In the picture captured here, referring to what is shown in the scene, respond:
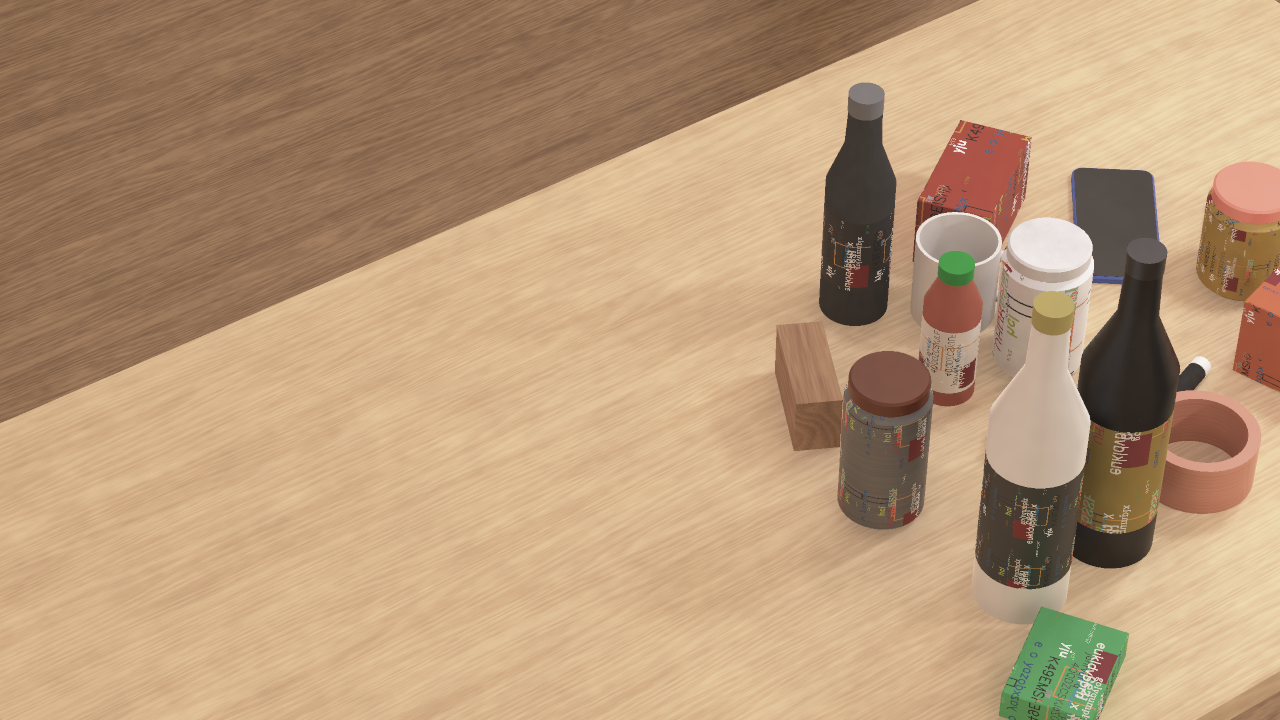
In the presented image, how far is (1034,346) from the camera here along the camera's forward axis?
2285 millimetres

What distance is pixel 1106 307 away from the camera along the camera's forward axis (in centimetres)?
272.3

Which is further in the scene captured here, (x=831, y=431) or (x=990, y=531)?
(x=831, y=431)

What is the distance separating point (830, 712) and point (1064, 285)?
0.437 m

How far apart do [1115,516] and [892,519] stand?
7.09 inches

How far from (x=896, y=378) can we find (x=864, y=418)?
41mm

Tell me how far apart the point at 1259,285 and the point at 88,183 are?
1754mm

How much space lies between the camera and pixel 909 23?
419.9 cm

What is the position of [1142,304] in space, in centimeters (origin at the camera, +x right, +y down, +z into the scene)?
(37.7, -4.2, 233.0)

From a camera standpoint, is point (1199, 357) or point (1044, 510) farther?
point (1199, 357)

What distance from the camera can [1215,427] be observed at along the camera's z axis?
258.0cm

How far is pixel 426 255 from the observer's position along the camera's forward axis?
2.773 m

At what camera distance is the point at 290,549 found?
2.503 meters

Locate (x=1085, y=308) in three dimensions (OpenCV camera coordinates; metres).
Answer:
(0.374, -0.043, 2.608)

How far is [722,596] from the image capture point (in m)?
2.465

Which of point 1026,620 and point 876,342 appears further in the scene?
point 876,342

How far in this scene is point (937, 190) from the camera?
8.953ft
